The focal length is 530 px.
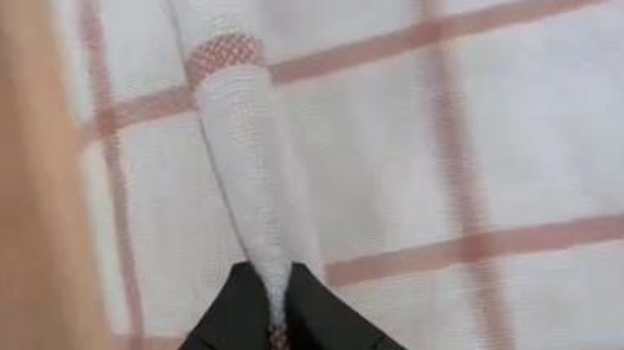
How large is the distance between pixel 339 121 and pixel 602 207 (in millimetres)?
66

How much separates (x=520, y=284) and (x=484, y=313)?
0.011 m

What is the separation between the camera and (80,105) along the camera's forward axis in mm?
156

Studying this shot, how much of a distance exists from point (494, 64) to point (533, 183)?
3.1cm

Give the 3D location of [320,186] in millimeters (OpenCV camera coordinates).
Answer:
(2, 3, 143)

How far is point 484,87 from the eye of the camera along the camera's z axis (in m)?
0.143

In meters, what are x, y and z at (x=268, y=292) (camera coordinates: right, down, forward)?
(-0.008, 0.020, 0.090)

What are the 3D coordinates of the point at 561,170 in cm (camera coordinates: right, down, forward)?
(6.0, -0.1, 14.0)

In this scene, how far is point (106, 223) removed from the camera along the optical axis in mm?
154

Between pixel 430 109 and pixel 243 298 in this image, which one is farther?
pixel 430 109

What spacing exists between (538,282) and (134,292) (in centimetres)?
11.0

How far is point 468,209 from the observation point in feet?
0.464

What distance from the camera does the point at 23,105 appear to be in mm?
159

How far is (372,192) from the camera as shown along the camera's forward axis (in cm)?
14.3

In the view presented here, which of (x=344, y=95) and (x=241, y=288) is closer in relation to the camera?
(x=241, y=288)

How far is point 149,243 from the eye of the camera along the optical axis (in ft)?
0.495

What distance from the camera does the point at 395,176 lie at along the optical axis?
14.3cm

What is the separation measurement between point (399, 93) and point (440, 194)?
0.028m

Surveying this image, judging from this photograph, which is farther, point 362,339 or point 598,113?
point 598,113

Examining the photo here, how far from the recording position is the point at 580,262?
13.9 centimetres

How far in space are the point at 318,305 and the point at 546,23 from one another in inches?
3.88
